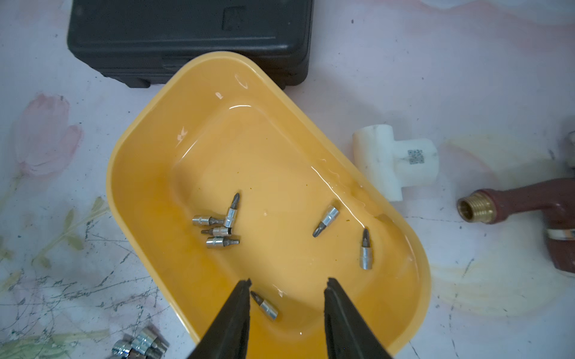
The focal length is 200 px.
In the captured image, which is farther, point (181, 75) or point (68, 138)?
point (68, 138)

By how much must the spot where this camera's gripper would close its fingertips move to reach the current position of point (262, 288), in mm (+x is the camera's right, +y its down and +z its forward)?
(-23, 56, 108)

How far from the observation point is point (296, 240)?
0.662 feet

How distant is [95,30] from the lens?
185 mm

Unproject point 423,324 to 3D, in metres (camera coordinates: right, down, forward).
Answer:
(0.125, 0.126, 0.181)

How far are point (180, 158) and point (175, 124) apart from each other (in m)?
0.043

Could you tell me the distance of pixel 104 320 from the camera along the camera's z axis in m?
0.234

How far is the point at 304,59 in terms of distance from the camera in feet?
0.566

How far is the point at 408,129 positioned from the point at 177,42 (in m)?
0.221

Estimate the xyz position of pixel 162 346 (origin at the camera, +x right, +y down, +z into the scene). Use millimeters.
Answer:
(-132, 172, 217)

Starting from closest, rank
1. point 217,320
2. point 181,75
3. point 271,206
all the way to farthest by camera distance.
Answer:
point 217,320 < point 181,75 < point 271,206

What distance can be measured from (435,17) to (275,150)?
0.200m

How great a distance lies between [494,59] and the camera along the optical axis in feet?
0.613

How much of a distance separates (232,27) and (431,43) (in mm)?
190

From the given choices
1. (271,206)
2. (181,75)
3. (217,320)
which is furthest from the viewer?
(271,206)

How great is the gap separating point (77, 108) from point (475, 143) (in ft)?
1.496

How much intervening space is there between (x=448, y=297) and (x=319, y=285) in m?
0.114

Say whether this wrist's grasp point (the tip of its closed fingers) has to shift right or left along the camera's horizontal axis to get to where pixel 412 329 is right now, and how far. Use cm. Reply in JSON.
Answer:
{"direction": "right", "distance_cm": 7.8}

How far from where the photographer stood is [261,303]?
7.72 inches

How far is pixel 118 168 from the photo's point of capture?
0.172 meters

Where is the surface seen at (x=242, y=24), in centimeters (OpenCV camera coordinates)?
(-3.4, -11.2, 16.1)

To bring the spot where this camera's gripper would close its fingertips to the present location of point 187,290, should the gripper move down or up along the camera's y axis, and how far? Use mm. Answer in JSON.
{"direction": "down", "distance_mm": 37}

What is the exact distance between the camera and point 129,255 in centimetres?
23.5

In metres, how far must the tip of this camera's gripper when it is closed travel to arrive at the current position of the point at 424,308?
0.093

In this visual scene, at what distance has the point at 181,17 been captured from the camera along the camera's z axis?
170 millimetres

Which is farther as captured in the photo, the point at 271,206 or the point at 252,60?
the point at 271,206
